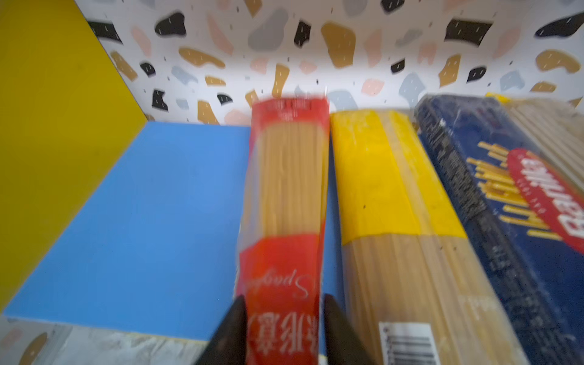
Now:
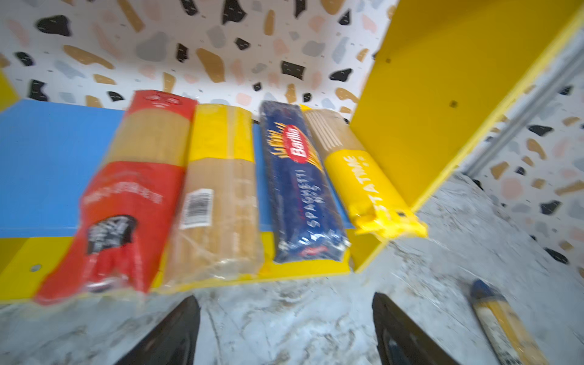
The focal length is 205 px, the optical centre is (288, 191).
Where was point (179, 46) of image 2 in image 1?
[300, 24]
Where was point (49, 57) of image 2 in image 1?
[167, 64]
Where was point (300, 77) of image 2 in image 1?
[477, 40]
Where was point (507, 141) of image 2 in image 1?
out of view
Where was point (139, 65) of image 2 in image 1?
[251, 59]
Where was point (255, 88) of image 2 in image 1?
[394, 69]
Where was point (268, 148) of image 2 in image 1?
[488, 204]
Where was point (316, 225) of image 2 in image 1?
out of view
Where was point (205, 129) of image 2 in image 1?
[362, 163]
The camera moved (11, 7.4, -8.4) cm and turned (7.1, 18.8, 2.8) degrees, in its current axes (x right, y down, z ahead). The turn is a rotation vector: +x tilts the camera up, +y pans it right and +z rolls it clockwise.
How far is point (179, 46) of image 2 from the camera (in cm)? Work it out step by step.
In image 1: (300, 24)
Lens distortion: small, but non-square pixels can throw off triangulation
Depth ≈ 36.7 cm
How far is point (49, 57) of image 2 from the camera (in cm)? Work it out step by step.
In image 1: (167, 64)
Lens distortion: small, but non-square pixels can throw off triangulation
Depth ≈ 34.6 cm
